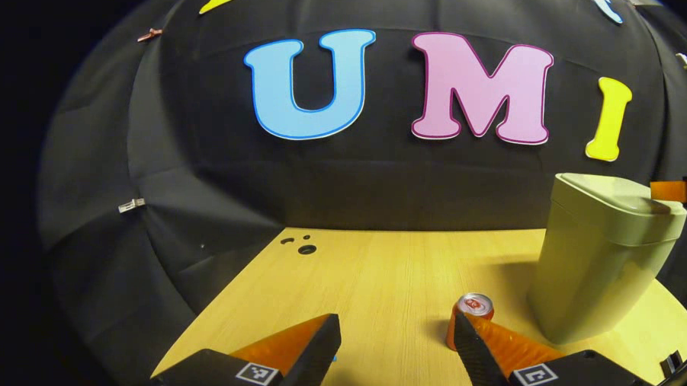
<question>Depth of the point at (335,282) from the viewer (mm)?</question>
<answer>Around 508 millimeters.</answer>
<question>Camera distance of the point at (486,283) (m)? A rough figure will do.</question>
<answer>About 0.42 meters from the camera.</answer>
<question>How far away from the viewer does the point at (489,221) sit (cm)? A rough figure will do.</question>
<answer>Around 60 centimeters.</answer>
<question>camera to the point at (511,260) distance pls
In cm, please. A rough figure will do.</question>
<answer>The depth is 48 centimeters.</answer>
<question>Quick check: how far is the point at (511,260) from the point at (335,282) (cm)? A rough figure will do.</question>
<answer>About 44 centimeters apart.</answer>
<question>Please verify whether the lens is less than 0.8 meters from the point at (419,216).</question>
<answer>yes</answer>
